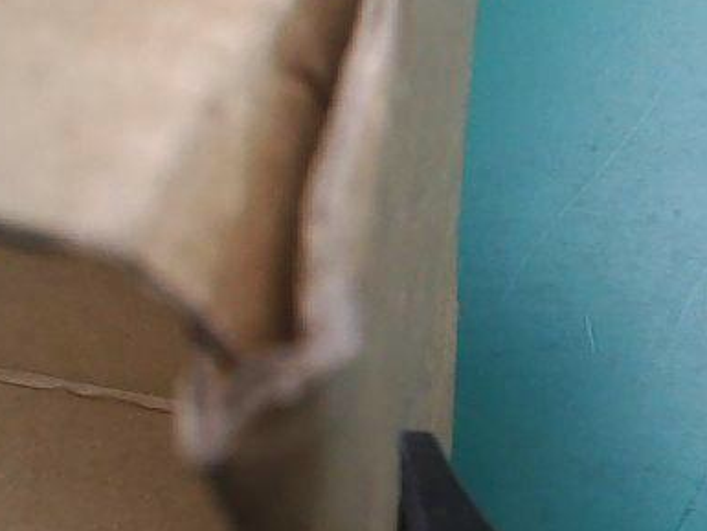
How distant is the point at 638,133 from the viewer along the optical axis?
0.884 feet

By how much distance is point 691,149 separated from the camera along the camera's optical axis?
0.263 meters

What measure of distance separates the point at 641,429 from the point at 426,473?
164 mm

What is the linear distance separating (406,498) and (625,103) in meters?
0.203

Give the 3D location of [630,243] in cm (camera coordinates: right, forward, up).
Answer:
(8.0, 26.3, 0.6)

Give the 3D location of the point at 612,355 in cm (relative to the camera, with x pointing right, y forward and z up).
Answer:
(7.3, 25.8, -2.6)

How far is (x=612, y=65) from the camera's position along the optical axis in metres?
0.276

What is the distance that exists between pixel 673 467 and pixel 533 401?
1.60 inches

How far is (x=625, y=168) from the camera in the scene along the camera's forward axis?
268mm

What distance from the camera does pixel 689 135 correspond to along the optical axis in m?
0.264

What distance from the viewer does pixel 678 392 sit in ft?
0.820

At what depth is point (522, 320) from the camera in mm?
268

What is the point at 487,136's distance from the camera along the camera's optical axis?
284mm

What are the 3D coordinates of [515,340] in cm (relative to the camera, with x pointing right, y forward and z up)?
(4.8, 26.7, -2.2)

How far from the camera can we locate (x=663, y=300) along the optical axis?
0.842 feet

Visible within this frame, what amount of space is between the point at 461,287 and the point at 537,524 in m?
0.071

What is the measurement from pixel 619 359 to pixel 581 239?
3.7 centimetres
